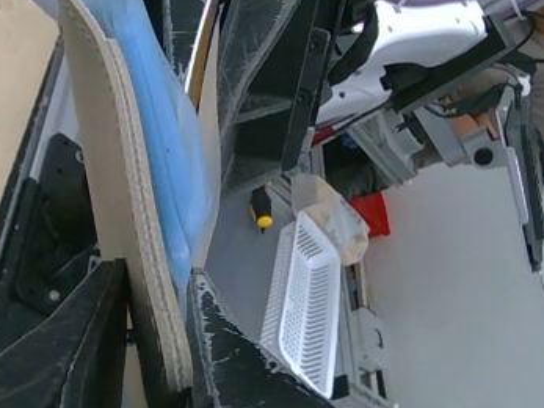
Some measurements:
How far off is pixel (508, 211) from whoever took this picture? Round it.
2.9 metres
Where along the depth axis is pixel (530, 303), counting from the camera? Round it.
2.7 metres
Could you work out the distance between pixel (514, 302) and pixel (430, 270)? Round it.
0.4 metres
